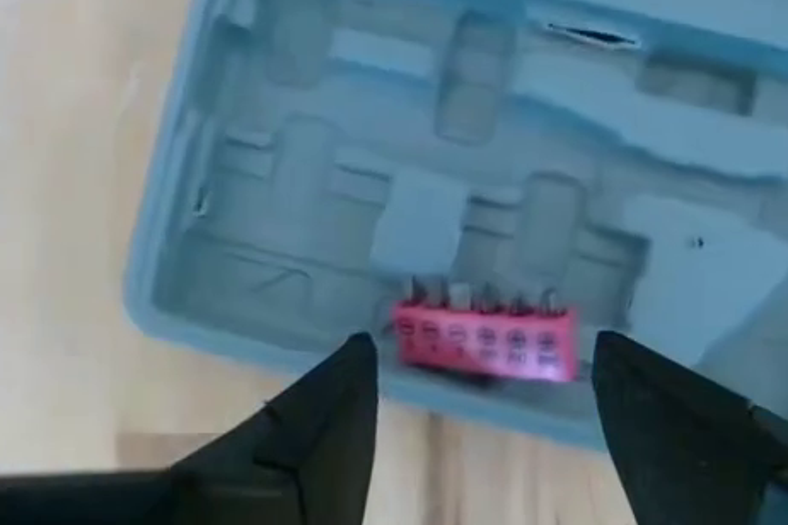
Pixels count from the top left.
(1) What do the fingertips have to move, sideways, up/down and forward/back, to reach the tool case located at <654, 140>?
(A) 1.9 in left, 1.5 in down, 2.2 in forward
(B) 1.9 in left, 1.5 in up, 2.2 in forward
(C) 1.9 in right, 1.5 in up, 2.2 in forward
(D) 1.9 in right, 1.5 in down, 2.2 in forward
Solution: C
(2) Along the line the hand is pointing, how far ahead of the fingertips does the red bit holder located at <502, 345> lie?
(A) 1.1 in
(B) 2.0 in
Solution: A
(3) How far sideways must you move the gripper to be aligned with the red bit holder?
Solution: 0.2 in right
